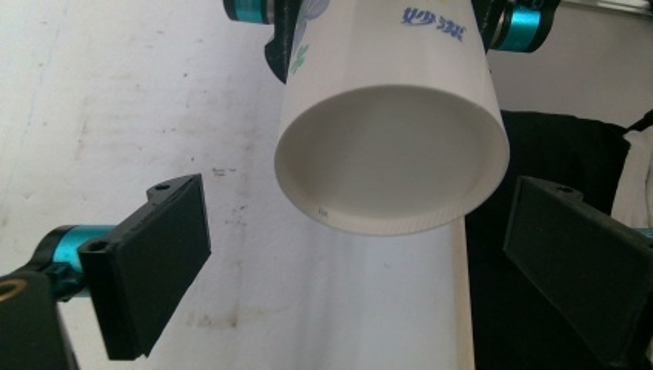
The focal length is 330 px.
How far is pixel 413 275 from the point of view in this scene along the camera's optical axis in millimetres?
219

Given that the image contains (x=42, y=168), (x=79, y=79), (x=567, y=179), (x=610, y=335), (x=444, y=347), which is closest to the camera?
(x=610, y=335)

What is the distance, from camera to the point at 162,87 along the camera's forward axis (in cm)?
25.3

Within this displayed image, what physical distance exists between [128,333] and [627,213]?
0.430m

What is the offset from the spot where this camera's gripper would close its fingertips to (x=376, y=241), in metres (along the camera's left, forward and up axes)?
(-0.024, 0.112, -0.032)

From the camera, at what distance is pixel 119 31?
26.7cm

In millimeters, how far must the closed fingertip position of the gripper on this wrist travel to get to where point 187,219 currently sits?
53

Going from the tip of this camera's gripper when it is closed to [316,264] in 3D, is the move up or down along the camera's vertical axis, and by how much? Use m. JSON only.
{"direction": "down", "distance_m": 0.046}

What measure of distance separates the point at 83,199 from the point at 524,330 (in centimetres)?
41.5

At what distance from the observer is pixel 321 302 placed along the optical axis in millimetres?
210

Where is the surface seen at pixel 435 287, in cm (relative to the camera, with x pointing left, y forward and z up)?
(-7.2, 21.7, -6.8)

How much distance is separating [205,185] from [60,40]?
0.172 meters

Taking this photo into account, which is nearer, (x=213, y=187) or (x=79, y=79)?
(x=213, y=187)

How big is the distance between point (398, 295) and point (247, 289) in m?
0.096

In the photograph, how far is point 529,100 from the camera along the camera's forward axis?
38.68 inches

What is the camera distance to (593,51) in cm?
106.7

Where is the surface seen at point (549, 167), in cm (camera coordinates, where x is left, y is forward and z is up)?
(-25.2, 37.2, 1.8)

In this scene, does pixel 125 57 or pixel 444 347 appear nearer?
pixel 444 347

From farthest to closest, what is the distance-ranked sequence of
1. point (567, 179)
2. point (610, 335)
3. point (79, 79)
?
1. point (567, 179)
2. point (79, 79)
3. point (610, 335)

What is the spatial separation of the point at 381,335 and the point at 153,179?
18.3cm

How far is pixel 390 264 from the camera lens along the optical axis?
220 millimetres

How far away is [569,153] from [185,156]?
15.92 inches

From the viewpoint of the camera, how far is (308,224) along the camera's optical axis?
22.5 cm

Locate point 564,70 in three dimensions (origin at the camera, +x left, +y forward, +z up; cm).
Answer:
(-74.7, 103.2, 35.5)

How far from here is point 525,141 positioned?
38.6 cm

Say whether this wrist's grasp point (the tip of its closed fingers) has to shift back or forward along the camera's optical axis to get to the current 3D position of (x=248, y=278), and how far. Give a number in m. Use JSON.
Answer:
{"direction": "forward", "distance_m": 0.100}

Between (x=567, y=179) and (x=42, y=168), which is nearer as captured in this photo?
(x=42, y=168)
